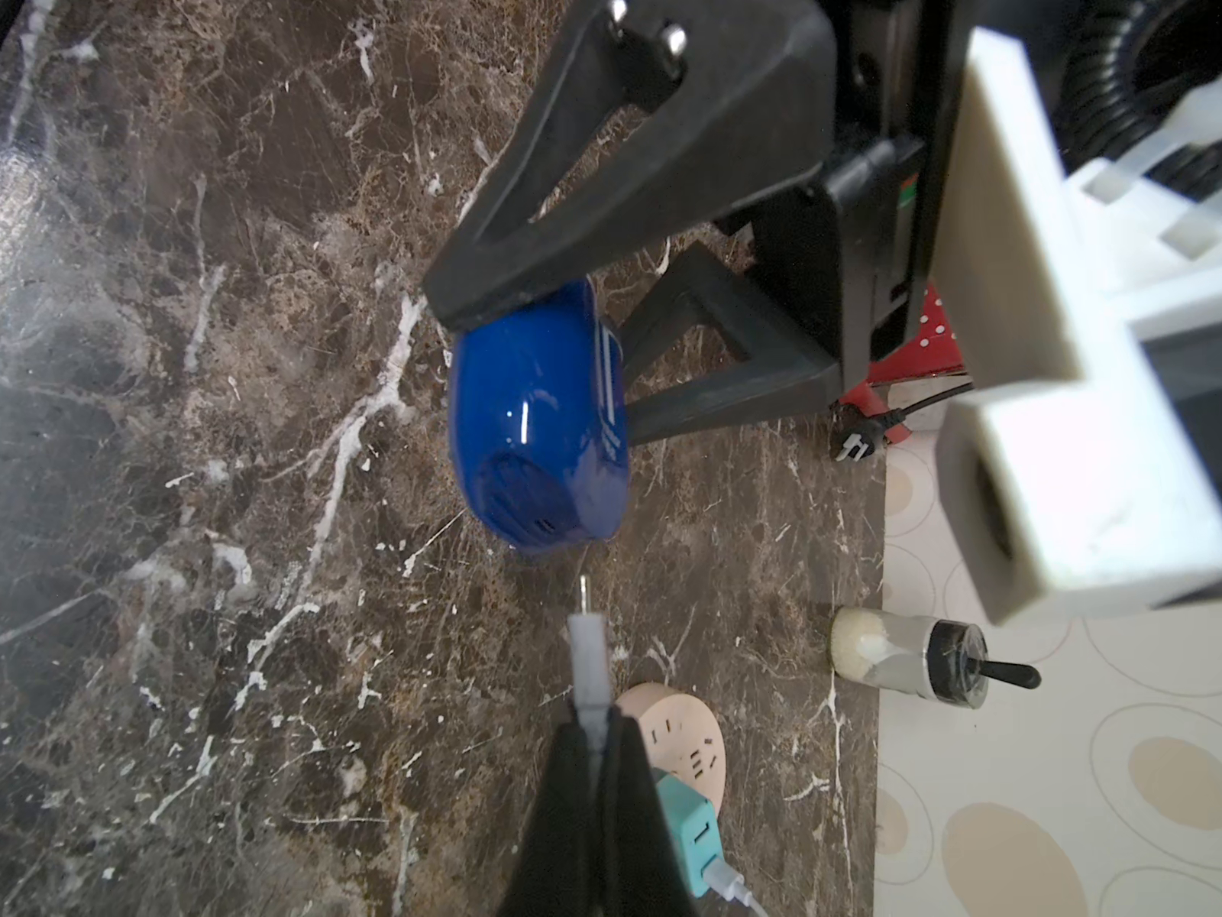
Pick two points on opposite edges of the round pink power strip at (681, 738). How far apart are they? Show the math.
Actual size ~ 9.4 cm
Edge pixels: (650, 682), (720, 808)
Size in the image = sqrt((720 - 650)**2 + (808 - 682)**2) = 144 px
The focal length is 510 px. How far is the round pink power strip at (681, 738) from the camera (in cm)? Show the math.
Depth = focal length * actual size / size in the image = 510 * 9.4 / 144 = 33.3 cm
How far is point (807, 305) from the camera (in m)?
0.14
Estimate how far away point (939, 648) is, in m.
0.42
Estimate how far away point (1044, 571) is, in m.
0.07
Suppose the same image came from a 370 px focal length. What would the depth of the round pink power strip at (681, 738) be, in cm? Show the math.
Depth = focal length * actual size / size in the image = 370 * 9.4 / 144 = 24.2 cm
